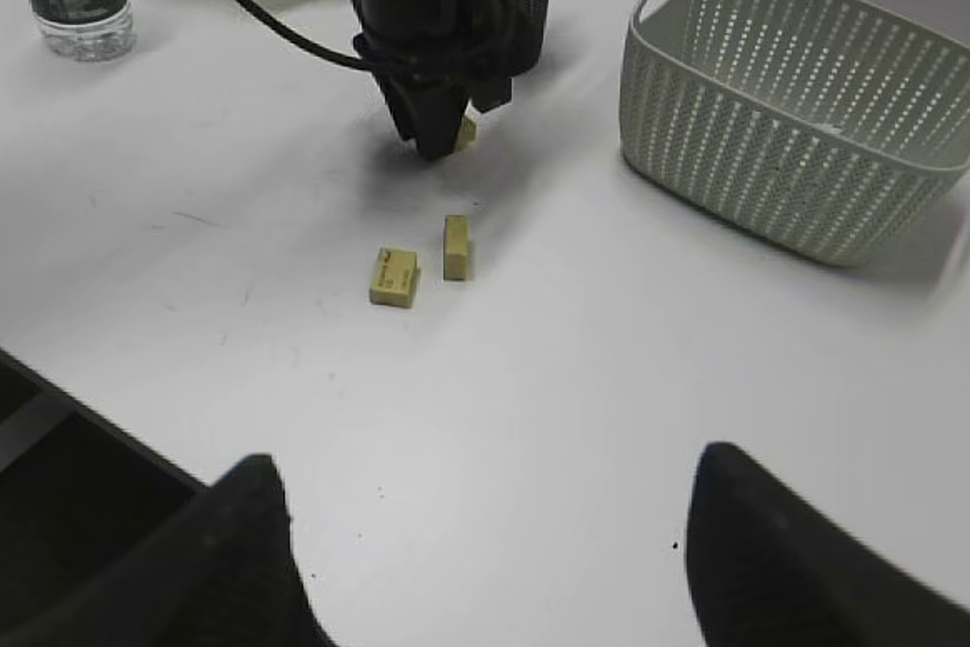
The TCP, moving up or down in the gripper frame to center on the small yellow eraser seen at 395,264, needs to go 7.0cm down.
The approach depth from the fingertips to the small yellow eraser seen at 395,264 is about 31.5cm.
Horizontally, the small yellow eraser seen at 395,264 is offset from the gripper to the left.
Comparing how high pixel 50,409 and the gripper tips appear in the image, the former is higher.
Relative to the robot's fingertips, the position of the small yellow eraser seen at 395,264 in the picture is higher.
